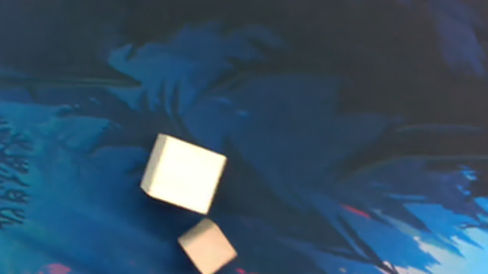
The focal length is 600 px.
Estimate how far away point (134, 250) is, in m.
0.32
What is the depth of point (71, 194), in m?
0.31
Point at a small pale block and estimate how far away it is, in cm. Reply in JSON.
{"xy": [179, 182], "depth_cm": 29.0}
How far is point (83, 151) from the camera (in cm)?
31.2
